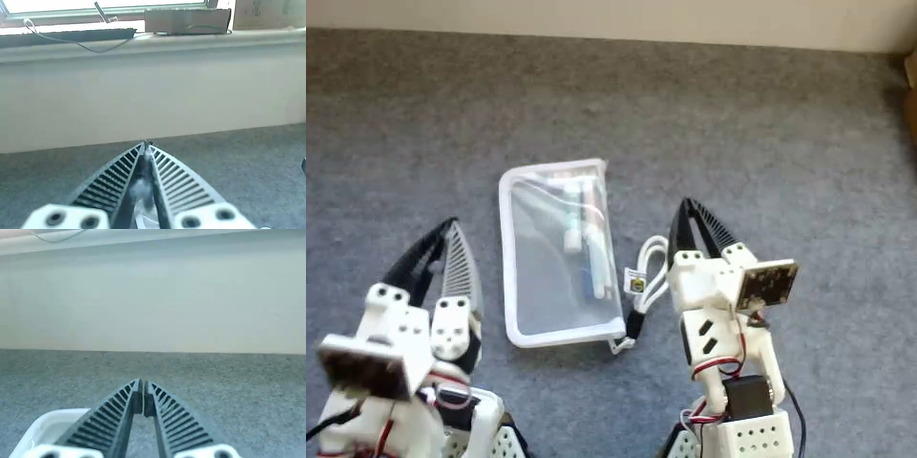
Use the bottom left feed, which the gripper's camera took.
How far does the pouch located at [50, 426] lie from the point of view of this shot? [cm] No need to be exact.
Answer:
30
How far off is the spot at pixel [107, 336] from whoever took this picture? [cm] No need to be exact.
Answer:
51
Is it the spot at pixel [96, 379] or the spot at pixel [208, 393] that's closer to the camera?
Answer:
spot at pixel [208, 393]
